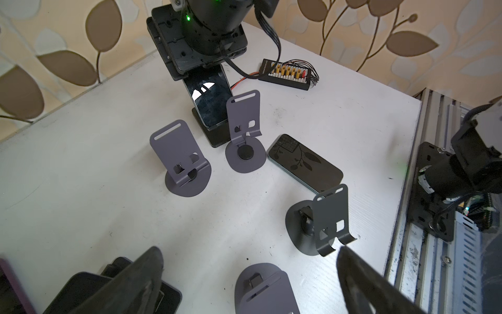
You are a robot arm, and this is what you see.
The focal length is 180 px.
**sideways offset the grey stand @ column 175, row 146 vs gripper
Measure in inches. Count left as positive.**
+4.4

**Can you tell me the distance from the gripper's fingers to the phone @ column 309, row 168? Measure in inches.**
11.2

**how far do the fingers have to go forward to get to the grey stand @ column 175, row 146
Measure in inches.**
7.0

